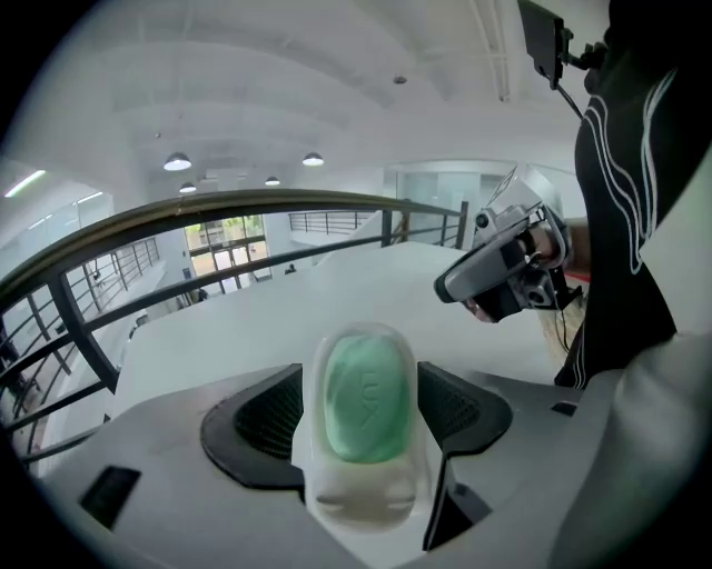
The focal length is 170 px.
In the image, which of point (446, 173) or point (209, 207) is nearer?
point (209, 207)

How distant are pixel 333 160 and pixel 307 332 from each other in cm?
547.6

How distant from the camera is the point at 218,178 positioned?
12.105ft

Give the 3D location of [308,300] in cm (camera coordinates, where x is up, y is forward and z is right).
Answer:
(-3.5, 34.1, -10.5)

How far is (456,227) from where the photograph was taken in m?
2.982

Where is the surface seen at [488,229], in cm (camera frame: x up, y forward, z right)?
(6.6, 16.9, 15.8)

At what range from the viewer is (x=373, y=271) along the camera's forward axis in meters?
0.514

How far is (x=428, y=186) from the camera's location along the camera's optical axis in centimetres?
437.1

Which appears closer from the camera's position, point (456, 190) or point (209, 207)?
point (209, 207)

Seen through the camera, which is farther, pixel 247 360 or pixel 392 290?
pixel 392 290

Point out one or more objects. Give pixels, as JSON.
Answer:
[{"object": "railing", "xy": [167, 216]}, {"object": "soap", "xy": [365, 401]}]

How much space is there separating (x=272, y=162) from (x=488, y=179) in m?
6.526

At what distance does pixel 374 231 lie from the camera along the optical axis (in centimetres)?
309.9

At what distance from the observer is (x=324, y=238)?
553.2cm

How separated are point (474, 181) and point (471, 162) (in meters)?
0.604

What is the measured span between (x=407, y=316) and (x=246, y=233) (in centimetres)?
673.1

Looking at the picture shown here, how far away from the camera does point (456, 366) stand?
7.51 inches

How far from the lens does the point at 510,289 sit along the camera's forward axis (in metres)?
0.141
